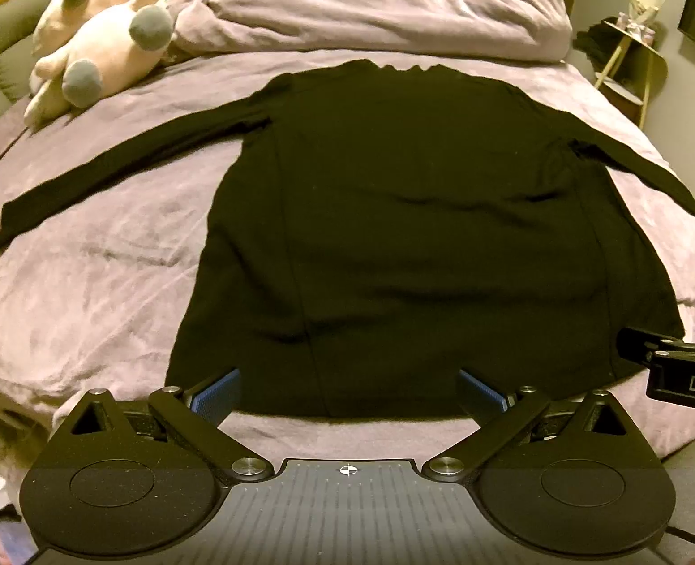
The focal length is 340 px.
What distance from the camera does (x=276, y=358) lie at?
0.724 ft

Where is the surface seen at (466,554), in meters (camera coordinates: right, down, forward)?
(0.019, 0.044, 0.038)

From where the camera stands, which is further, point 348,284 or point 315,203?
point 315,203

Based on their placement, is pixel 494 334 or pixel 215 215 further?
pixel 215 215

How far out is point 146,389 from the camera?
0.683 feet

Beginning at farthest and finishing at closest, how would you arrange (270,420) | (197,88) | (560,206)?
(197,88)
(560,206)
(270,420)

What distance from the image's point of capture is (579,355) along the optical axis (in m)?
0.217

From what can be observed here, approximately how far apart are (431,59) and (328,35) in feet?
0.701

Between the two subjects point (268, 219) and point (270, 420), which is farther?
point (268, 219)

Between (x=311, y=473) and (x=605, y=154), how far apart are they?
521 mm

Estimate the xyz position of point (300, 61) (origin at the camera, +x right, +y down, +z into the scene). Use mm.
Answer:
(-86, -403, 514)

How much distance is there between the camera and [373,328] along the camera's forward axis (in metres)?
0.231

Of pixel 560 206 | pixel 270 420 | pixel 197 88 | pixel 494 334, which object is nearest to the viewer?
pixel 270 420

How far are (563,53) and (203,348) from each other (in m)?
1.001

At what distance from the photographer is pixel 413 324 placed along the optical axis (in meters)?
0.233

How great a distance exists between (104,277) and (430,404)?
1.002ft

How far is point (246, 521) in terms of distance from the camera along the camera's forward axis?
46 millimetres

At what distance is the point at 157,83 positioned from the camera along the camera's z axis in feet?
1.767

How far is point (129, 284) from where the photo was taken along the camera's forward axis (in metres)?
0.260

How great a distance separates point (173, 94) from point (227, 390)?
596 millimetres

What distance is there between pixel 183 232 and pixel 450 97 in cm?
39.8

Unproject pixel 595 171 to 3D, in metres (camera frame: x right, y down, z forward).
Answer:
(0.304, -0.138, 0.313)

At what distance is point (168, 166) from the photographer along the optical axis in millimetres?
342
